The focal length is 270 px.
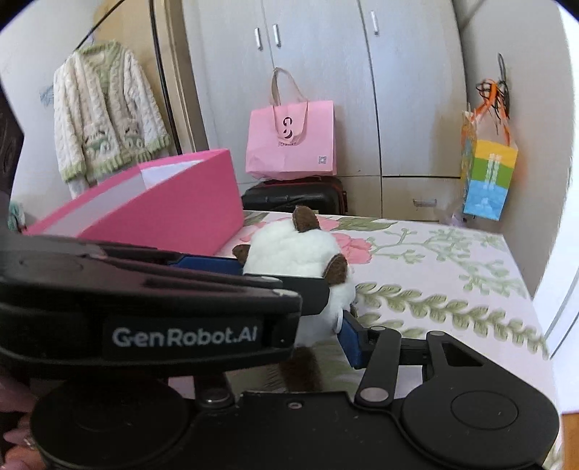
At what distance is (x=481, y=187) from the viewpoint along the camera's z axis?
1.624 feet

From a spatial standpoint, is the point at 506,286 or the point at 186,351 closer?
the point at 186,351

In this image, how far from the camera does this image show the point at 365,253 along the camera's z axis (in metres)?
0.275

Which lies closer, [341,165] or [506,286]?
[506,286]

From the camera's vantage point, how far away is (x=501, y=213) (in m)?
0.533

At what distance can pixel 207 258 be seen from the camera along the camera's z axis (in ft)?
0.505

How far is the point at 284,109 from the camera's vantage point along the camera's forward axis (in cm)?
84.2

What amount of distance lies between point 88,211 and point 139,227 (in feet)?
0.671

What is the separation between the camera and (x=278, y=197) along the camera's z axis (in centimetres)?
87.3

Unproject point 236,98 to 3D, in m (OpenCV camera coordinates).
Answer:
(-0.224, -0.617, 0.912)

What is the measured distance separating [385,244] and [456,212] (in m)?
0.788

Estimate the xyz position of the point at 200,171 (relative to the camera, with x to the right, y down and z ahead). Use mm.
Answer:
(-102, -93, 274)

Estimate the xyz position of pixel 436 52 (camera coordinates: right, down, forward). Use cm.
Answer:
(49.1, -70.1, 63.3)

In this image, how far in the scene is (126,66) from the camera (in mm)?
835

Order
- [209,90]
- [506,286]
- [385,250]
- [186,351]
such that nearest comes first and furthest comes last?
[186,351] → [506,286] → [385,250] → [209,90]

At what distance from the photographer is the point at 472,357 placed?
0.070 metres

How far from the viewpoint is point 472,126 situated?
478 millimetres

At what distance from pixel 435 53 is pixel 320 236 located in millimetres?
964

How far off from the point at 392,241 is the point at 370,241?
2.6 cm

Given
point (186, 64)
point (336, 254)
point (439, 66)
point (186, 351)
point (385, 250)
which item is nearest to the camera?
point (186, 351)

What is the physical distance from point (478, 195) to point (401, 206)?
0.489 meters

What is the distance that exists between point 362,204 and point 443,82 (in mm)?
585

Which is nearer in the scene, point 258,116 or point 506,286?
point 506,286
